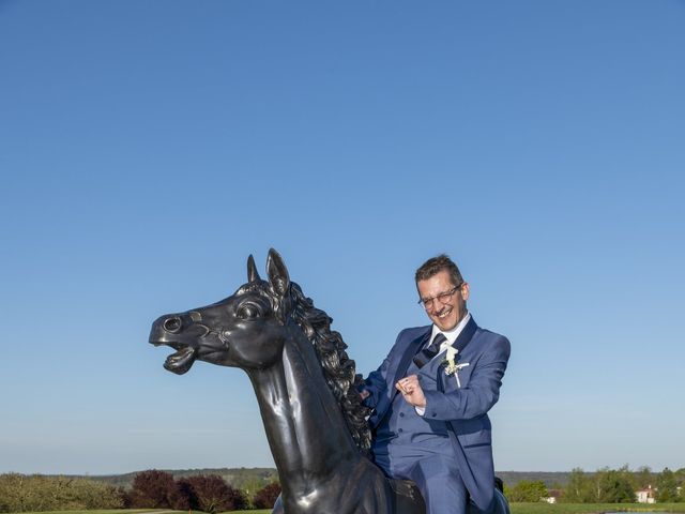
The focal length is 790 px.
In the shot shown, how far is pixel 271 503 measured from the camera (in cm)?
1856

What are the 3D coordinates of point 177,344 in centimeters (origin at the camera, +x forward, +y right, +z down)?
(427, -90, 47)

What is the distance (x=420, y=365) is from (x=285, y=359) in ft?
4.10

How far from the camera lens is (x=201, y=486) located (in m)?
18.8

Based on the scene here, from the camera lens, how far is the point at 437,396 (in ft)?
15.3

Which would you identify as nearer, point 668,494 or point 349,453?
point 349,453

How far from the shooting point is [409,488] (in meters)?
4.84

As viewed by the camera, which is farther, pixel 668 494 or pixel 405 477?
pixel 668 494

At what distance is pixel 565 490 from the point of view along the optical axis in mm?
39125

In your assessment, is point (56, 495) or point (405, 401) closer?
point (405, 401)

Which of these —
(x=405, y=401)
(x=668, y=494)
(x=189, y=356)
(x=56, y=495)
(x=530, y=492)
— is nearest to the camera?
(x=189, y=356)

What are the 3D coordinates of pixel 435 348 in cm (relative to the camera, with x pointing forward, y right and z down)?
(542, 64, 63)

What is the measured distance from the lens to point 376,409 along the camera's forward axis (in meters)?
5.26

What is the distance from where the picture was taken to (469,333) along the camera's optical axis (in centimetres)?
541

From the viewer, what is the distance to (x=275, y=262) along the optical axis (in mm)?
4535

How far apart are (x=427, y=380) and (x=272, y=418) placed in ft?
4.12

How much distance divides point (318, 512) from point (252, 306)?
1.23 metres

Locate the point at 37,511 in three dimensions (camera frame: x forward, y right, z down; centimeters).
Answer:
(1752, -677, 565)

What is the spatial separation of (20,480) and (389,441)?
49.7 feet

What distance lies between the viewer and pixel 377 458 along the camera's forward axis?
5094 mm

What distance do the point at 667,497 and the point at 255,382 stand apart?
1721 inches

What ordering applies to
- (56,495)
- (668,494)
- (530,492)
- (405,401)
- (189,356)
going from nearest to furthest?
1. (189,356)
2. (405,401)
3. (56,495)
4. (530,492)
5. (668,494)

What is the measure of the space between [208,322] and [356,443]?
1231 mm
